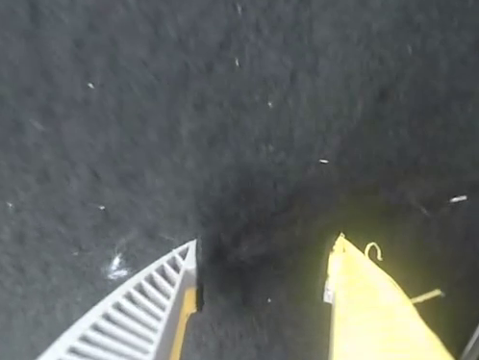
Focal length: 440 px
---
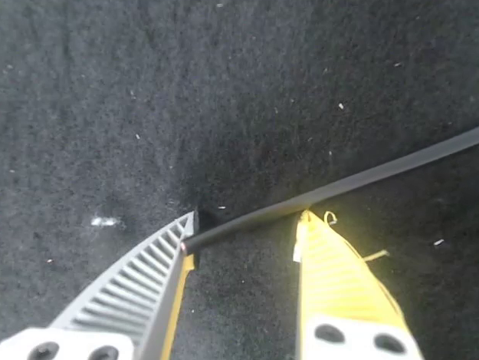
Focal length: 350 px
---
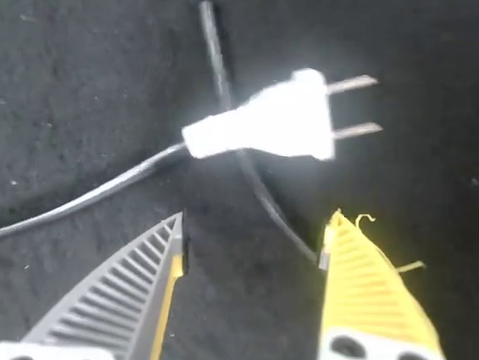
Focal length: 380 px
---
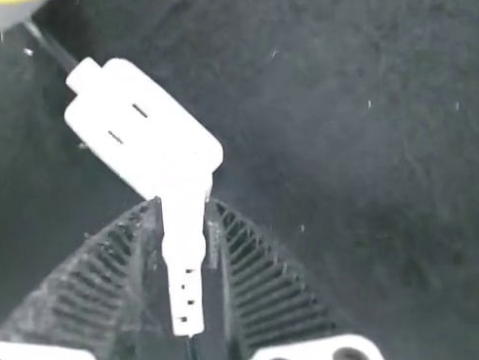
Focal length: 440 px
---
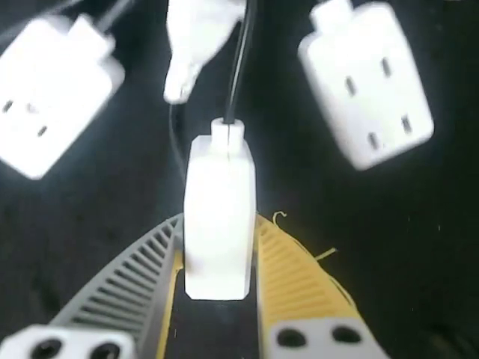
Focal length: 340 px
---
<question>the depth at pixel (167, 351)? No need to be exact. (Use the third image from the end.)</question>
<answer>146mm</answer>
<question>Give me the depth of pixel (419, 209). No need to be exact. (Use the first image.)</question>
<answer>122mm</answer>
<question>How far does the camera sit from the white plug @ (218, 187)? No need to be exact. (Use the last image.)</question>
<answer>111mm</answer>
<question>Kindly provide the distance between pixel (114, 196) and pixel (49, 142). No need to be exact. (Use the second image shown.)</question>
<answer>28mm</answer>
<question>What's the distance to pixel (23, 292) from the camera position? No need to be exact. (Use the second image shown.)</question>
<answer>132mm</answer>
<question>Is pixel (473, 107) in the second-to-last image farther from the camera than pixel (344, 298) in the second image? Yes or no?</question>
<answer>yes</answer>
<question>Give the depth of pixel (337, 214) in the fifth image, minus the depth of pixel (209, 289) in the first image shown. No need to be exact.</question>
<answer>24mm</answer>
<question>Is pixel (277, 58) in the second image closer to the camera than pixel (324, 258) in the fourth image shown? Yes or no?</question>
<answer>yes</answer>
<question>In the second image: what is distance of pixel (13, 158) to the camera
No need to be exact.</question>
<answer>117mm</answer>
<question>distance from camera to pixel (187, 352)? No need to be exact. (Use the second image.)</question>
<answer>140mm</answer>
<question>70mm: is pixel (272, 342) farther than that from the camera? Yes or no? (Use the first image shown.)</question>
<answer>yes</answer>
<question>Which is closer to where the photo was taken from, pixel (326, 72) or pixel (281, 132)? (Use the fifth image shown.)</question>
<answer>pixel (326, 72)</answer>
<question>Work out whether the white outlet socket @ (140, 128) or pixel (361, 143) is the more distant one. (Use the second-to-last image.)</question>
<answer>pixel (361, 143)</answer>
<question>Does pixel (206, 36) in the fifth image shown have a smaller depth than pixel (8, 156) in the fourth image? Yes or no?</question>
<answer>yes</answer>
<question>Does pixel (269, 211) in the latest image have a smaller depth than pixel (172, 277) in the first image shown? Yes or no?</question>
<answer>no</answer>
